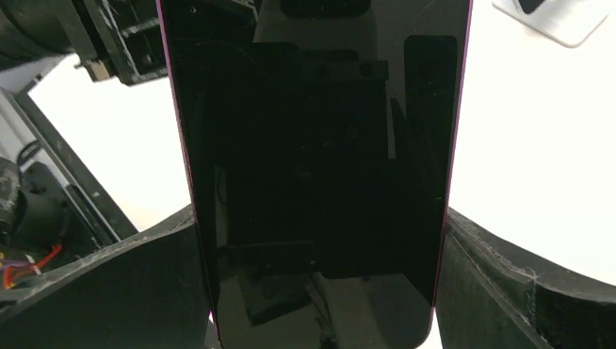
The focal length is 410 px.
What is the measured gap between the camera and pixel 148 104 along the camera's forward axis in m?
0.537

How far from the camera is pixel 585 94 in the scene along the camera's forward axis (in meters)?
0.382

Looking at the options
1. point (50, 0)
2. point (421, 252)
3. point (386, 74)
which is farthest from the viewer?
point (50, 0)

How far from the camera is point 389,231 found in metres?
0.110

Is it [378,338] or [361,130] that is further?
[378,338]

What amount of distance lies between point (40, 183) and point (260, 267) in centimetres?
52.1

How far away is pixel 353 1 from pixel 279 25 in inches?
0.67

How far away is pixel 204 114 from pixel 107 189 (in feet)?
1.529

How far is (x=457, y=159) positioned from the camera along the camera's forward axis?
1.302 feet

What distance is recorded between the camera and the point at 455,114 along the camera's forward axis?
0.322 feet

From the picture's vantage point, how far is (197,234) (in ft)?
0.380

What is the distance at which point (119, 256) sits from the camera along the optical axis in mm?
92

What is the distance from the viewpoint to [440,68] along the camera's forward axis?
93 millimetres

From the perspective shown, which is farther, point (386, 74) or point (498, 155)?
point (498, 155)

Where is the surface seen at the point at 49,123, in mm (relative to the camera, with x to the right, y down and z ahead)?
(-357, -72, 576)

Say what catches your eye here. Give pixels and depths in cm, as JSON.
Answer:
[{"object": "pink phone", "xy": [321, 142], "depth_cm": 9.9}]

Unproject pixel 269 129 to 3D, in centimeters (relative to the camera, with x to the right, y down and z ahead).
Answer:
(-0.9, -1.1, 9.8)

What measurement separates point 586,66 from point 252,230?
428 millimetres
